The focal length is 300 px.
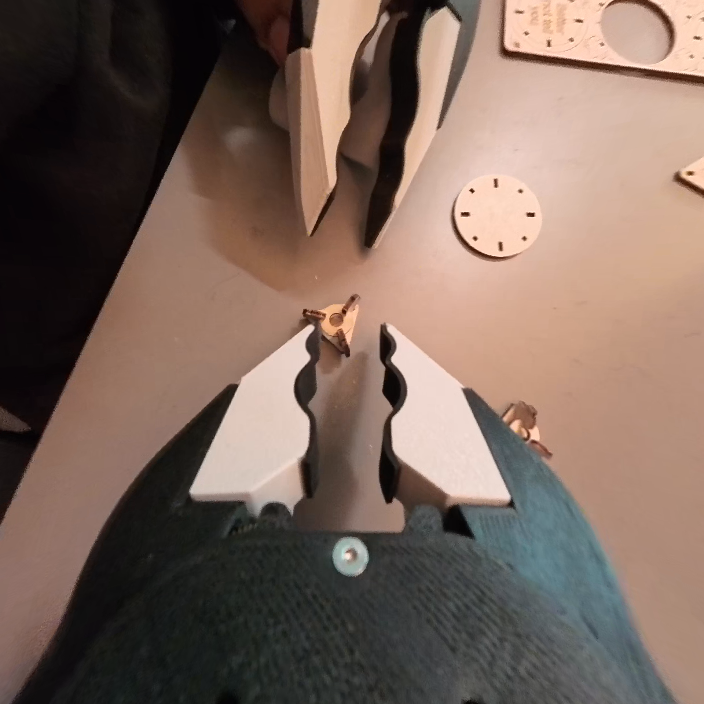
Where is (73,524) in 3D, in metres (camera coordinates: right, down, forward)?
(-0.143, 0.089, 0.152)

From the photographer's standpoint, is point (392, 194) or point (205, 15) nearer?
point (392, 194)

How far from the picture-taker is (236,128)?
0.589ft

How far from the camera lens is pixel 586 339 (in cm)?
17.7

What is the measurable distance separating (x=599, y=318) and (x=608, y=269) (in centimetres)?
3.2

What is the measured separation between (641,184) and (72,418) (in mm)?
366

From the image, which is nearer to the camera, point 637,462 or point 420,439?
point 420,439

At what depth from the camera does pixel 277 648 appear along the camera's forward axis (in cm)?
4.0

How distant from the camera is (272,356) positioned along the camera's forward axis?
0.107 metres

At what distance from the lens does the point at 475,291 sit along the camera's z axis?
177 mm

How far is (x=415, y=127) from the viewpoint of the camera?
14.2 cm

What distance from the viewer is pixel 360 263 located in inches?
6.90

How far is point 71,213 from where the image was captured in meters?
0.149

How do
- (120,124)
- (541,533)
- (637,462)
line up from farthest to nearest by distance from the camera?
1. (637,462)
2. (120,124)
3. (541,533)

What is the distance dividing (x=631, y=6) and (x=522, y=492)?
33.9 cm

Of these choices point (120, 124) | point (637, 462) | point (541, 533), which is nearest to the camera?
point (541, 533)

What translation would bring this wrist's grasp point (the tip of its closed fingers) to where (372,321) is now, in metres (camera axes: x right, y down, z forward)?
(0.012, -0.004, 0.019)

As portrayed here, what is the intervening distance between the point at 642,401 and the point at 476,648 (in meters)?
0.205

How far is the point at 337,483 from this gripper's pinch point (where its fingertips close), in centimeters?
8.7

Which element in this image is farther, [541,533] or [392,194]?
[392,194]

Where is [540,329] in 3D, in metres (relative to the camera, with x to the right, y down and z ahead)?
(0.113, -0.013, 0.176)

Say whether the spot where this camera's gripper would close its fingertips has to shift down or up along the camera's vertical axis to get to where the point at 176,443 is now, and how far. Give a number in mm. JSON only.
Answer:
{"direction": "down", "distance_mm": 37}

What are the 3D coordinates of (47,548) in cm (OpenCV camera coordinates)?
(-15.4, 9.9, 15.0)

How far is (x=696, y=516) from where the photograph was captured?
0.552ft

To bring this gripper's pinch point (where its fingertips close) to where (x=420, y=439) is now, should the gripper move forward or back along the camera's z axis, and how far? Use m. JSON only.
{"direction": "back", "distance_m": 0.077}

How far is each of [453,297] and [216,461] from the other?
15.3 cm

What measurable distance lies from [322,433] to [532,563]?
12.1cm
